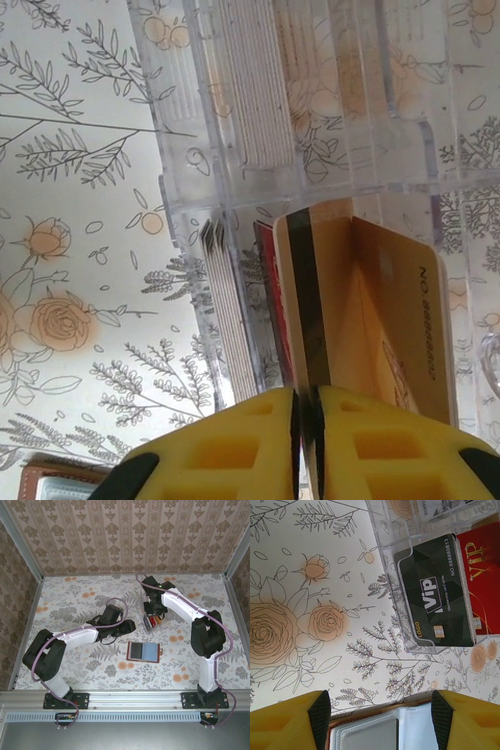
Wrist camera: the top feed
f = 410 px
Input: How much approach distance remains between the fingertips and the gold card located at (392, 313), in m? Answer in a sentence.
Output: The along-axis distance from the fingertips to the gold card located at (392, 313) works out to 0.018 metres.
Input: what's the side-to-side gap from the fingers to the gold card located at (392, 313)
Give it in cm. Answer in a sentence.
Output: In the left-right direction, the gold card located at (392, 313) is displaced from the claw by 2.2 centimetres right.
